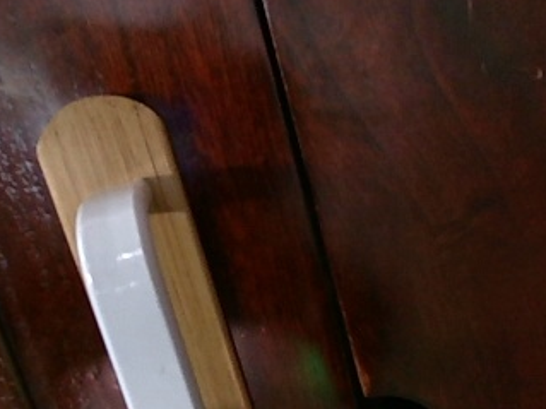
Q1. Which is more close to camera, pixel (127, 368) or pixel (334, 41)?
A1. pixel (127, 368)

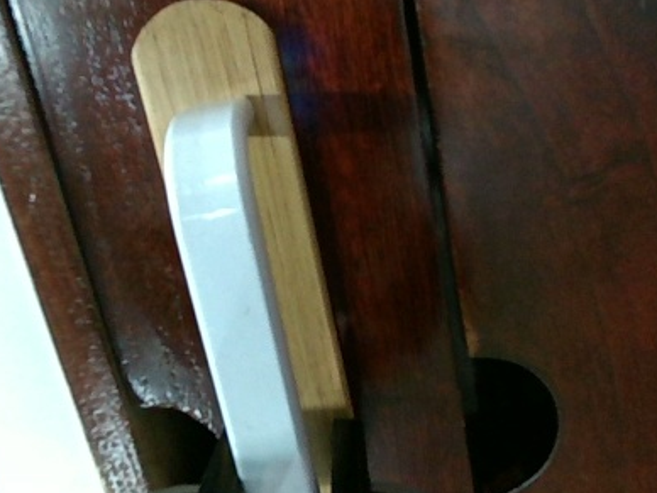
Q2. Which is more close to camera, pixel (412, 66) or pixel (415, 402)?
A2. pixel (412, 66)

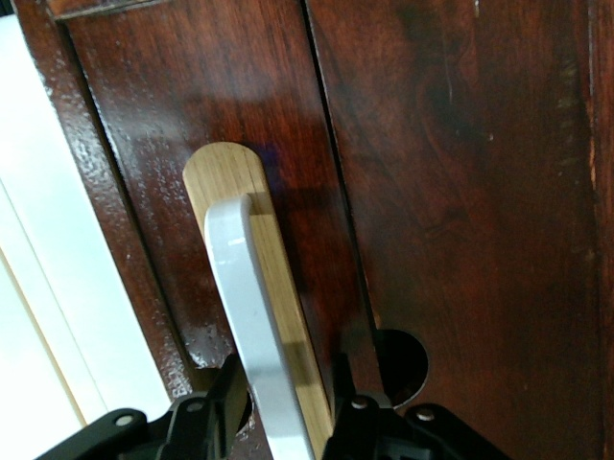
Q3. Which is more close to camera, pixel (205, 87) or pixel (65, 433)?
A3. pixel (205, 87)

